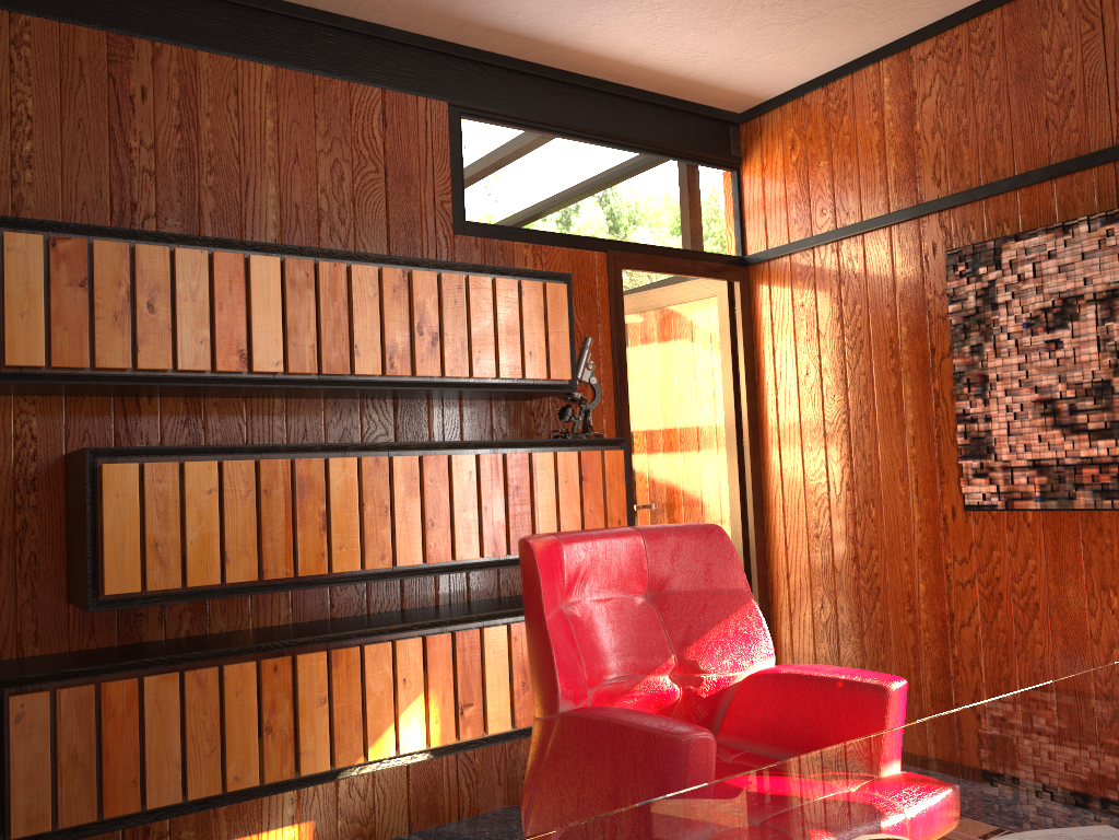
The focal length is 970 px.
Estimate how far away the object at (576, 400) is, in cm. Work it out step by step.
Opposite edges: (586, 336), (588, 439)
Actual span ≈ 34.7 cm
Span in pixels = √((588 − 586)² + (439 − 336)²) = 103 px
Depth = focal length × actual span / span in pixels = 970 × 34.7 / 103 = 326.8 cm
